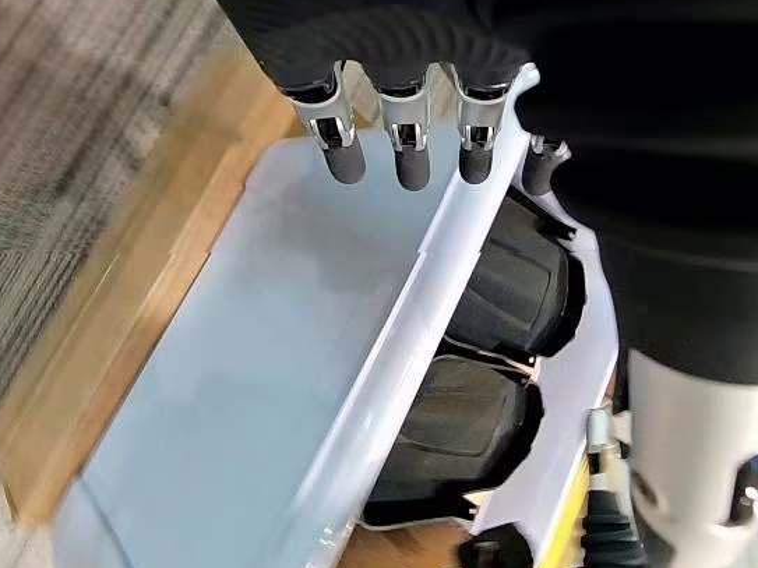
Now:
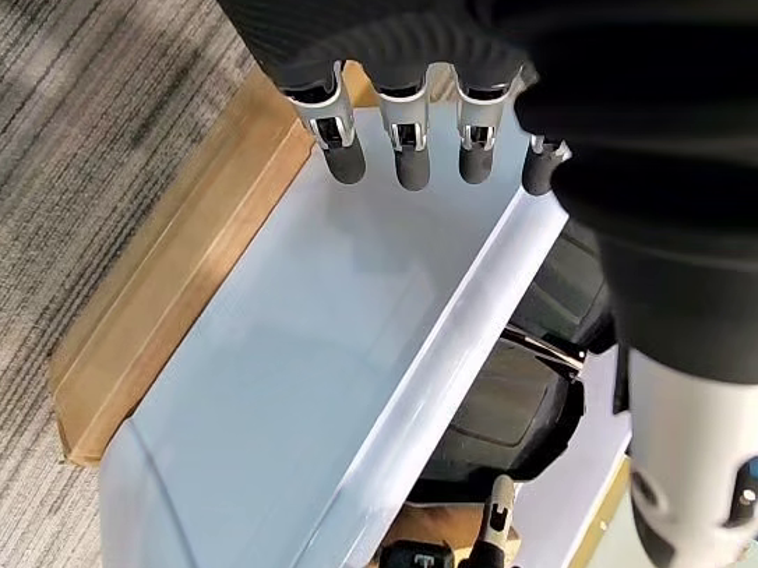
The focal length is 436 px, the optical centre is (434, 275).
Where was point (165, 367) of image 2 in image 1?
[114, 419]
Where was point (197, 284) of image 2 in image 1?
[139, 330]
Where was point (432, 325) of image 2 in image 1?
[367, 354]
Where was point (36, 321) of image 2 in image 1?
out of view
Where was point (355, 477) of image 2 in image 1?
[306, 510]
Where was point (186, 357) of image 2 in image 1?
[135, 407]
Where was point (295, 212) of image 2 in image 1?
[233, 249]
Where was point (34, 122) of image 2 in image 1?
out of view
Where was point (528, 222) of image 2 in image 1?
[448, 246]
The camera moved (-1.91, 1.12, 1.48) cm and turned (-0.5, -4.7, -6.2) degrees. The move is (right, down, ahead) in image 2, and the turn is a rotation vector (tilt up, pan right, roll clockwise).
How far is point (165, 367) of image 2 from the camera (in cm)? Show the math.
Match in image 1: (114, 419)
Lens distortion: small
With the camera's turn undone = (114, 419) rotated by (0.5, 4.7, 6.2) degrees = (154, 376)
Disparity in x = 154 - 165 = -11 px
Pixels from centre = 154 - 434 = -280 px
Depth = (focal length · move right - pixels from centre · move ahead) / disparity = (436 · (-1.91) - (-280) · 1.48) / (-11) = (-832.76 - (-414.4)) / (-11) = -418.36 / (-11) = 38.0 cm
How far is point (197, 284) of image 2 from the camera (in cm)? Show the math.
Match in image 1: (139, 330)
Lens distortion: small
With the camera's turn undone = (139, 330) rotated by (0.5, 4.7, 6.2) degrees = (185, 295)
Disparity in x = 185 - 197 = -12 px
Pixels from centre = 185 - 434 = -249 px
Depth = (focal length · move right - pixels from centre · move ahead) / disparity = (436 · (-1.91) - (-249) · 1.48) / (-12) = (-832.76 - (-368.52)) / (-12) = -464.24 / (-12) = 38.7 cm
